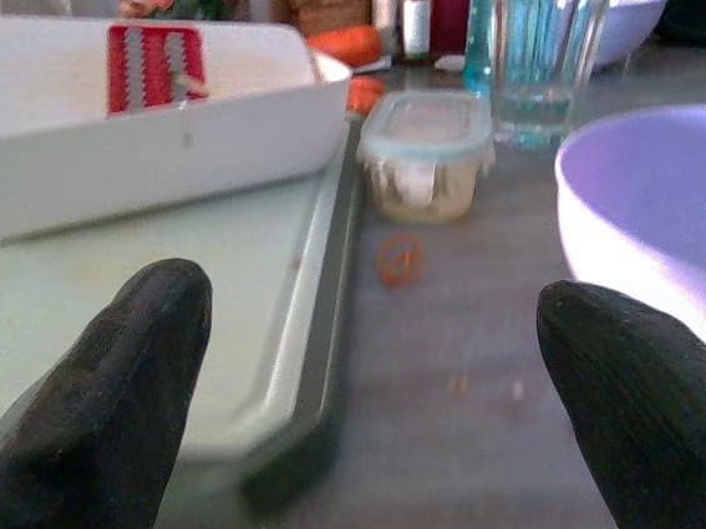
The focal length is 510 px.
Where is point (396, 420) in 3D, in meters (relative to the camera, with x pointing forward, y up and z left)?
(0.162, -0.050, -0.014)

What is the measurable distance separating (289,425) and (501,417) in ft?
0.225

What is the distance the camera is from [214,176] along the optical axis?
243 millimetres

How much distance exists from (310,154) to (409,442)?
6.07 inches

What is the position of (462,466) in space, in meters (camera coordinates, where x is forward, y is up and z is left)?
(0.147, -0.059, -0.032)

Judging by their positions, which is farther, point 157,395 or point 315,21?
point 315,21

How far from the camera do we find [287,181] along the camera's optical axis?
0.264 m

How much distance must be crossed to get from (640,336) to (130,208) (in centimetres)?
22.4

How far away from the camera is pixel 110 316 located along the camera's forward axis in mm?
72

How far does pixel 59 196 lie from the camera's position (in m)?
0.221

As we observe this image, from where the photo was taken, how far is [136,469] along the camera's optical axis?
0.066 meters

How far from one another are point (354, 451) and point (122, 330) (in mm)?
101

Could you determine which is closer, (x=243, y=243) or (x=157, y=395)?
(x=157, y=395)

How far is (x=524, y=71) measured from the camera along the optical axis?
33.3 cm

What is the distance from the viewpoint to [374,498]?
141mm

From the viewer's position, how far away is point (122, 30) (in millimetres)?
278

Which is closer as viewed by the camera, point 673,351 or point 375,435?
point 673,351

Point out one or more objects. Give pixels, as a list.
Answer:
- green tray (234, 323)
